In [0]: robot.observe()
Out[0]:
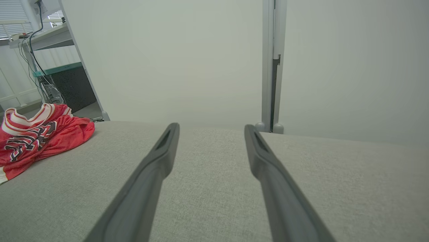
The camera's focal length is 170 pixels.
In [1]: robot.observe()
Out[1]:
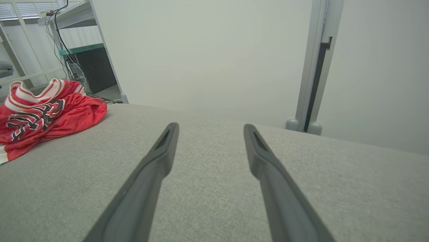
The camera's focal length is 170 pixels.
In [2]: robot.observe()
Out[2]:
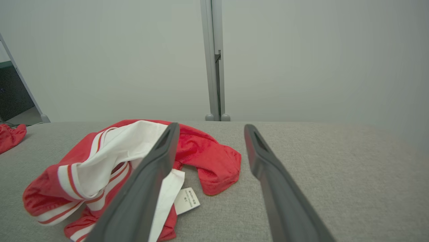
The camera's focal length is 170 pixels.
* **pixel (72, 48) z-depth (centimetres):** 67.9
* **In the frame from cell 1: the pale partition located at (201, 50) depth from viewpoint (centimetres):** 62.6
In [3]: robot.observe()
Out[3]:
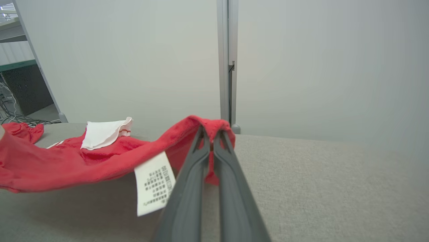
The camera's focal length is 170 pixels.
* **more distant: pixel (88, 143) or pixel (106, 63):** pixel (106, 63)
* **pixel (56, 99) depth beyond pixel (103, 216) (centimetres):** 70.2
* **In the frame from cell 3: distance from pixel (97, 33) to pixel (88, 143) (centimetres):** 57.6
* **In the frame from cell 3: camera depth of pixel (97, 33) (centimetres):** 67.7
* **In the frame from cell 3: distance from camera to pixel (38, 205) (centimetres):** 22.9
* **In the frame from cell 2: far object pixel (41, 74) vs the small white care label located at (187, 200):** pixel (41, 74)
